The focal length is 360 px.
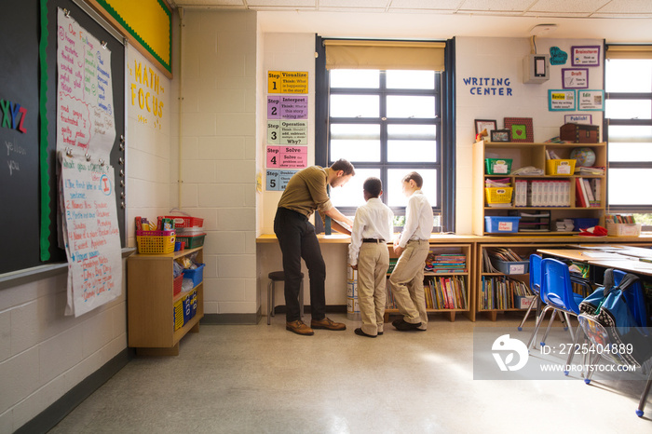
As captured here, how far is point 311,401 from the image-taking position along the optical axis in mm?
2074

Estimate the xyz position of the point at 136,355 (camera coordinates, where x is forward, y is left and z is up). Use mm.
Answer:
(2736, 1461, -1066)

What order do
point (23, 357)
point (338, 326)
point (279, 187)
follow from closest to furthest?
point (23, 357) → point (338, 326) → point (279, 187)

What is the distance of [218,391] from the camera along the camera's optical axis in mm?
2199

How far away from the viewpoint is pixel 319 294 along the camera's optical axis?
3.43m

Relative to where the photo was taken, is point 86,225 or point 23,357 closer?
point 23,357

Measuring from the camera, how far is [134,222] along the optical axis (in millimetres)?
2734

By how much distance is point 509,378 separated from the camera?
7.80 feet

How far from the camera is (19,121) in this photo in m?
1.64

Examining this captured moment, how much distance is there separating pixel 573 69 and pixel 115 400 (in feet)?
17.7

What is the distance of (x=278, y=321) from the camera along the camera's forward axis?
3.65 m

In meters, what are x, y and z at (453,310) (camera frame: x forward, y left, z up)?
(3.66, -1.31, -0.97)

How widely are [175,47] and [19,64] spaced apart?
6.76ft

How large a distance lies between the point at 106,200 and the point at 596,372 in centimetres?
353

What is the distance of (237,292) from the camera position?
3535mm

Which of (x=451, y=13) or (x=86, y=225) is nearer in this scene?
(x=86, y=225)

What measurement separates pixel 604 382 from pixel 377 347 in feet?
5.01

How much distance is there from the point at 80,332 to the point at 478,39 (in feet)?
15.4

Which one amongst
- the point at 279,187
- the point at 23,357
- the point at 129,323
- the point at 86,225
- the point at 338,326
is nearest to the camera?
the point at 23,357

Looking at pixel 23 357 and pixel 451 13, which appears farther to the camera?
pixel 451 13

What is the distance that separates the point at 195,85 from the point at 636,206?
516 centimetres

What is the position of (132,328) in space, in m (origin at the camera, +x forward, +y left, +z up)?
(2.64, 1.44, -0.83)

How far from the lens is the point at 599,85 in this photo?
13.7 feet
